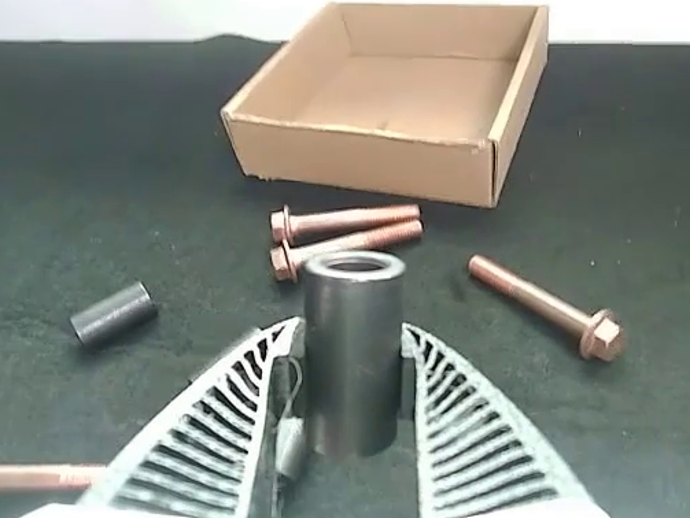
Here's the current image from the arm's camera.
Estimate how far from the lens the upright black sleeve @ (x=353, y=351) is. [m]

Around 0.119 meters

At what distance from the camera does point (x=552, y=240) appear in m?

Around 0.291 meters

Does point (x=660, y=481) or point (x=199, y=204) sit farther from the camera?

Point (x=199, y=204)

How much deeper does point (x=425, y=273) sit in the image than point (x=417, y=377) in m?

Around 0.172 meters

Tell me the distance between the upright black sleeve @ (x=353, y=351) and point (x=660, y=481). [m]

Around 0.143 meters

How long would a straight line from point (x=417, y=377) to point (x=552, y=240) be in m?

Around 0.196 meters

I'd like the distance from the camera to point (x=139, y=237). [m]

Around 0.345 meters

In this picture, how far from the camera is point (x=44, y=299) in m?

Around 0.320 meters

